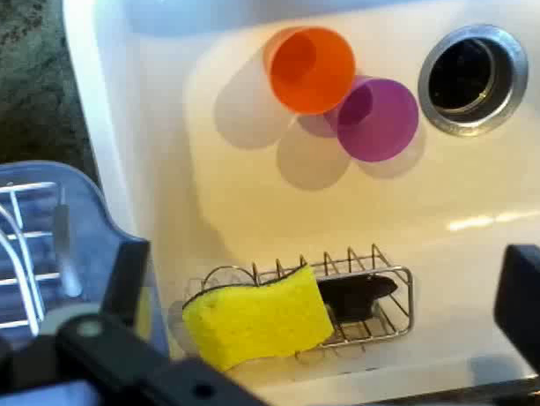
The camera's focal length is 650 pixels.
the spot at pixel (301,208) distance from lens ... 70 cm
the spot at pixel (391,236) range from camera ... 72 cm
straight-line distance the spot at pixel (363,230) to the spot at pixel (230,146) ... 17 cm
sensor-to-spot at pixel (229,277) distance ... 65 cm
the spot at pixel (230,146) depth estimate ... 66 cm
